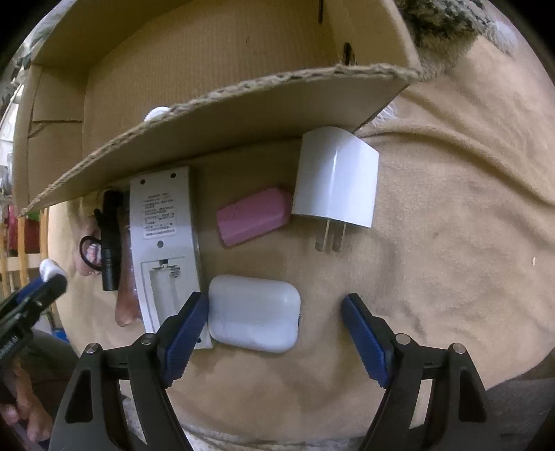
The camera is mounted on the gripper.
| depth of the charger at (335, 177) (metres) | 0.086 |
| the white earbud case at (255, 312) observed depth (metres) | 0.105 |
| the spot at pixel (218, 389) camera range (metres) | 0.131 |
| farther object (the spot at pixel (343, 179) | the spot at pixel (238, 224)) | spot at pixel (238, 224) |
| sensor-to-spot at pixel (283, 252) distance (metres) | 0.122 |
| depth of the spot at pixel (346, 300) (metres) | 0.106 |
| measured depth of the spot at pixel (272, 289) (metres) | 0.107 |
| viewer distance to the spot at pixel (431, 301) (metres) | 0.102 |
